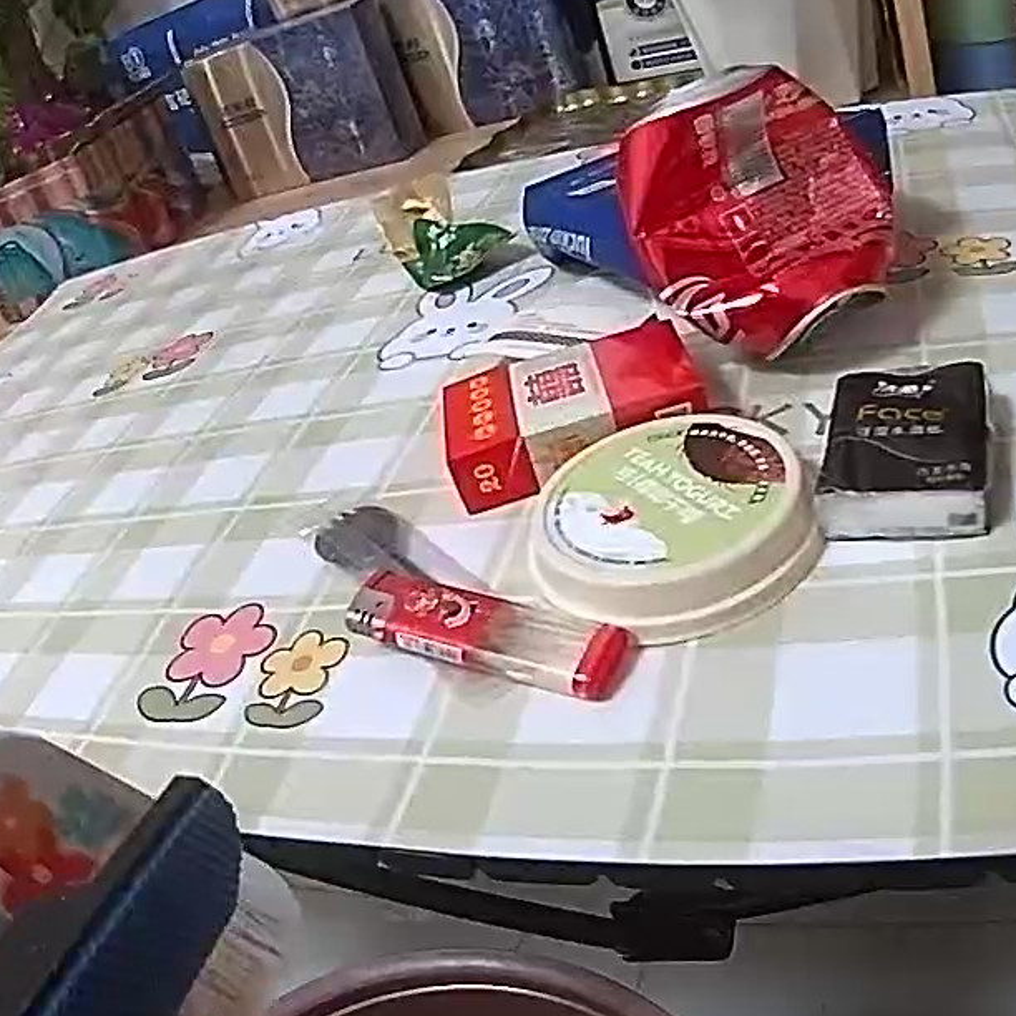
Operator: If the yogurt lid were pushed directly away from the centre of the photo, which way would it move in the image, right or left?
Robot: right
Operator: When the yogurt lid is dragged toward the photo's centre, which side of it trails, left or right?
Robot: right
